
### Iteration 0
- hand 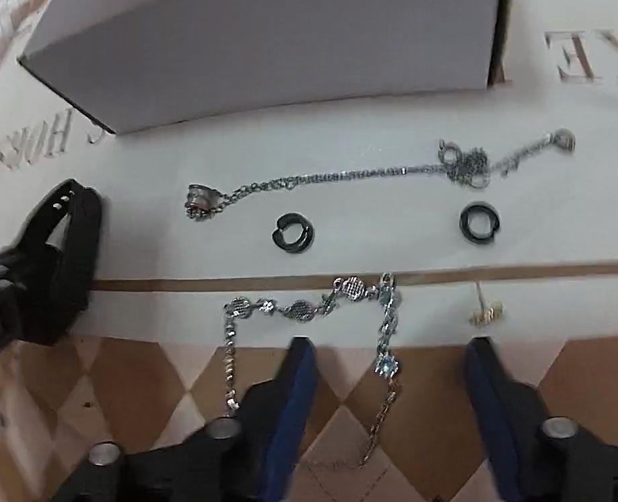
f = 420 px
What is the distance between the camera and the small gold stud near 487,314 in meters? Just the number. 0.120
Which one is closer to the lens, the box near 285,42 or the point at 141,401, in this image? box near 285,42

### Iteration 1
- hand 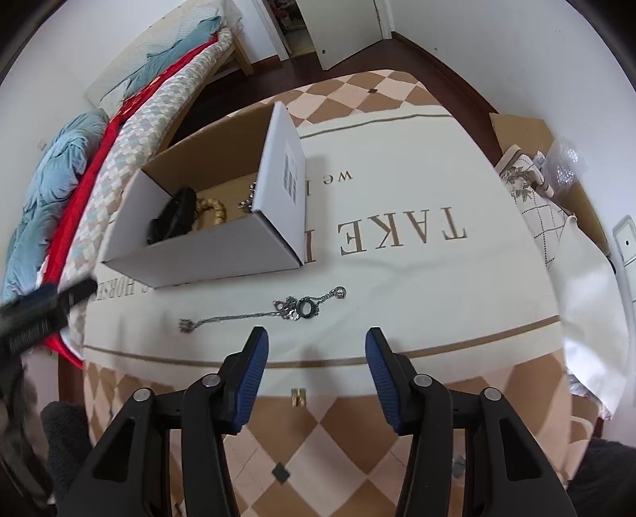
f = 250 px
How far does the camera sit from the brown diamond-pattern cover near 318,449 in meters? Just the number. 0.129
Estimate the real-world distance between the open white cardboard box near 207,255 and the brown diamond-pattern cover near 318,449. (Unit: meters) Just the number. 0.150
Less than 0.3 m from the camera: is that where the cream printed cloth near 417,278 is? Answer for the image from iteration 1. Yes
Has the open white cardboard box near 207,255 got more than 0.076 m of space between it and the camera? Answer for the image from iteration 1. Yes
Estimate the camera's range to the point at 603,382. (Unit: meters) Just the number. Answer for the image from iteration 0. 0.102
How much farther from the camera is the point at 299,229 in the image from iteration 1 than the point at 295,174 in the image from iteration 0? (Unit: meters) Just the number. 0.025
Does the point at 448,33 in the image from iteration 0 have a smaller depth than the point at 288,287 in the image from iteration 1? Yes
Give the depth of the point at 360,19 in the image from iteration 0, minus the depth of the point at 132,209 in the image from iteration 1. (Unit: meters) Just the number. -0.088
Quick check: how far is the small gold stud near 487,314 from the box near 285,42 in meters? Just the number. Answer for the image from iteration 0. 0.109
